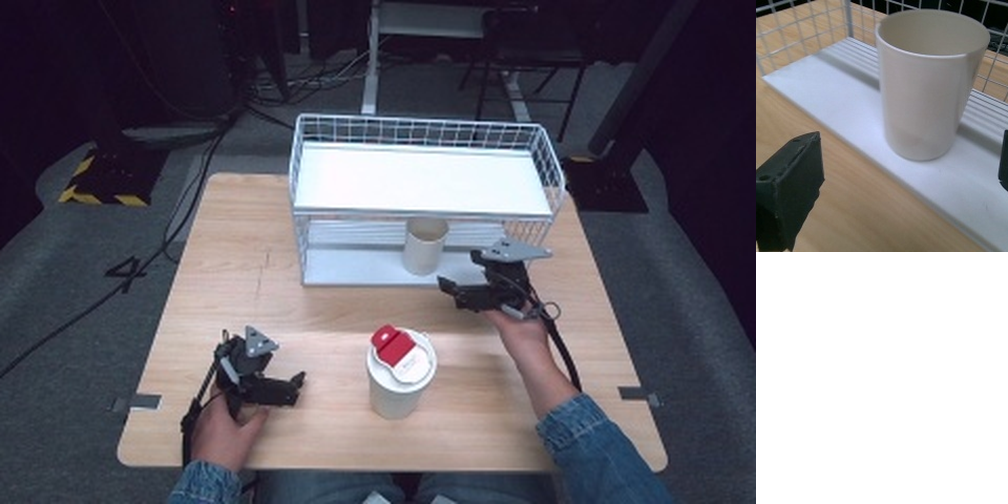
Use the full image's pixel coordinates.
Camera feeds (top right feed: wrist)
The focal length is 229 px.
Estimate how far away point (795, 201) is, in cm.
6.8
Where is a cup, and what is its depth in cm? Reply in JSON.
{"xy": [930, 79], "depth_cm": 13.4}
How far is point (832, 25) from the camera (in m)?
0.433
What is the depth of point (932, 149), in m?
0.184
